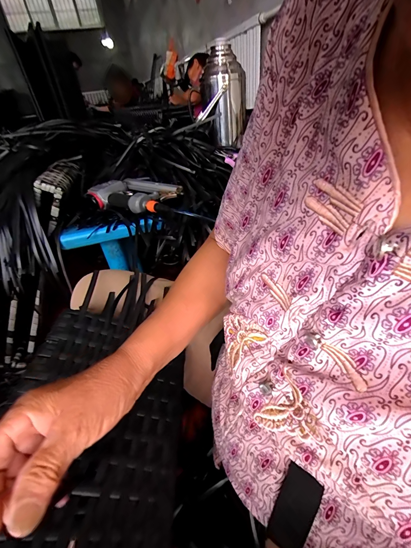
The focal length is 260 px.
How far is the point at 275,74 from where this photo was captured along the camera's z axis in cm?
20.2

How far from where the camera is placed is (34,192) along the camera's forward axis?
0.64 meters

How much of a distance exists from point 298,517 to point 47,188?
0.75 meters

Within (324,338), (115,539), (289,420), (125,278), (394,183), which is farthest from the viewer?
(125,278)

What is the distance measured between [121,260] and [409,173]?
74.6 cm

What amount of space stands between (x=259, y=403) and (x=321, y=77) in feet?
0.79

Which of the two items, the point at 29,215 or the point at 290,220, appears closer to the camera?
the point at 290,220

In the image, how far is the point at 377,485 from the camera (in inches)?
5.83

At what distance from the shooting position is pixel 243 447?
0.849 feet

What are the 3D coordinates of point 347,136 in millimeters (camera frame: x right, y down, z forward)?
(75, -72, 138)

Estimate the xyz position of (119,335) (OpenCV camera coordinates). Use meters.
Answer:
(-0.123, 0.088, 0.374)

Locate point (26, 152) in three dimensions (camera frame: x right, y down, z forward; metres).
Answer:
(-0.486, -0.328, 0.709)

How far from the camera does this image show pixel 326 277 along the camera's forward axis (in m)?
0.16

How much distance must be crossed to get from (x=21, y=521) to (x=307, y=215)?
254 millimetres

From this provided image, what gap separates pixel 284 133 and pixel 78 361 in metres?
0.33

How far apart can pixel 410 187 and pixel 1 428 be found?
0.952ft

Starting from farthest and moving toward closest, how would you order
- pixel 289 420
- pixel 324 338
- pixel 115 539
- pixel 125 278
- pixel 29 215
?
pixel 29 215 > pixel 125 278 > pixel 115 539 > pixel 289 420 > pixel 324 338

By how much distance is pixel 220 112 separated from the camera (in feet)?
2.79

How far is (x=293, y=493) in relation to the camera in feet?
0.74

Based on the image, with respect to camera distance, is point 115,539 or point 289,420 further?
point 115,539

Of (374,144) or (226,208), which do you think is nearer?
(374,144)

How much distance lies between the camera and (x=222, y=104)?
83.8cm

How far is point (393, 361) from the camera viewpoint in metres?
0.14
